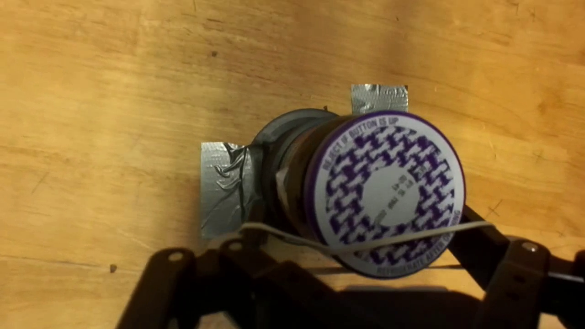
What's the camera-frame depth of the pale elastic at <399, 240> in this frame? 5.1 in
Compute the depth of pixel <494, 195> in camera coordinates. 11.5 in
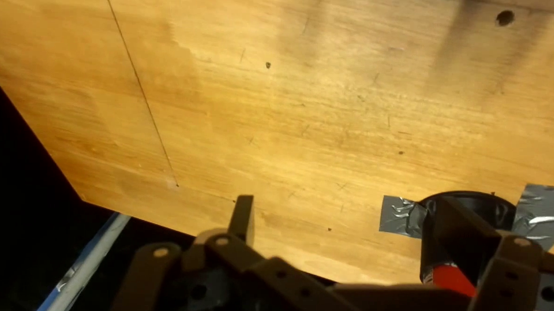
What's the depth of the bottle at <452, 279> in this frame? 11.5 in
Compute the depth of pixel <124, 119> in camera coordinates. 16.5 in
